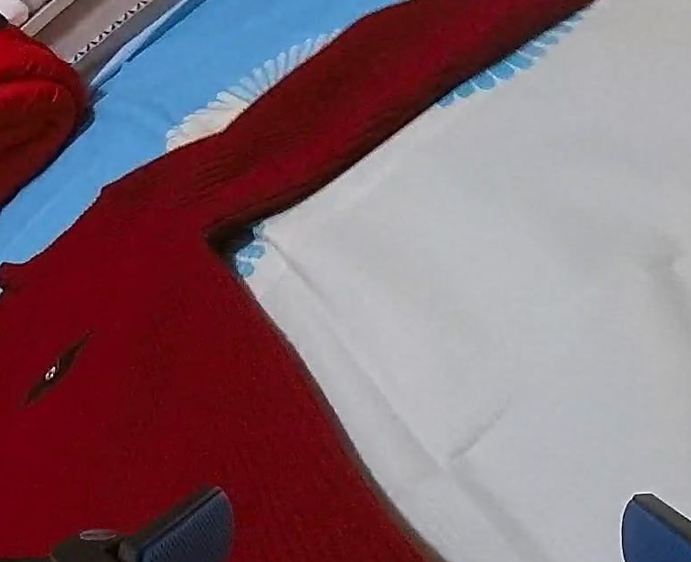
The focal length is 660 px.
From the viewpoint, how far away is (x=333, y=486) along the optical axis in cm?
25.7

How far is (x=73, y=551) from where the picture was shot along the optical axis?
0.283ft

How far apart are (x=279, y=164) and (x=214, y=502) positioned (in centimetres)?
35.0

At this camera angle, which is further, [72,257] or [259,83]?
[259,83]

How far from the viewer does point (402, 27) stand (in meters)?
0.476

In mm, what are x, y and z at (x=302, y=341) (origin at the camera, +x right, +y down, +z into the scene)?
(-23, 31, 349)

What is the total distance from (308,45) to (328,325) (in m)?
0.387

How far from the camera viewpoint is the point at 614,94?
1.160 feet

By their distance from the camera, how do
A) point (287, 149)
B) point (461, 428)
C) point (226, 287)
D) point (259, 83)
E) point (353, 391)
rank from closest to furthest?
point (461, 428), point (353, 391), point (226, 287), point (287, 149), point (259, 83)

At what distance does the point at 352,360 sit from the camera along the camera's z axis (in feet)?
1.051

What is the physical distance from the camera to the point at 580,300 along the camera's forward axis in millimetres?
272

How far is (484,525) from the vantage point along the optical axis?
22.6 centimetres

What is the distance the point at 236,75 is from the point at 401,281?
0.424m

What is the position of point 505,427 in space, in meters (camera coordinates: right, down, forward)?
(0.062, 0.057, 0.250)

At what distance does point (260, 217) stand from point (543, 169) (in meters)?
0.190

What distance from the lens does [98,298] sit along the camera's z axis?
1.542 ft

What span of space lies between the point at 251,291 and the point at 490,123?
0.175m

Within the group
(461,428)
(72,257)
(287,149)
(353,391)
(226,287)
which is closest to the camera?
(461,428)

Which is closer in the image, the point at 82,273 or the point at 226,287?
the point at 226,287

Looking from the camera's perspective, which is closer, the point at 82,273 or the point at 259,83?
the point at 82,273

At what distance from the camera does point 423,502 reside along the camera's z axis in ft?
0.809

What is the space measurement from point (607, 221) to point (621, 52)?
6.02 inches

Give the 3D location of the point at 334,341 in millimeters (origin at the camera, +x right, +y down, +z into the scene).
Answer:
(-6, 30, 336)
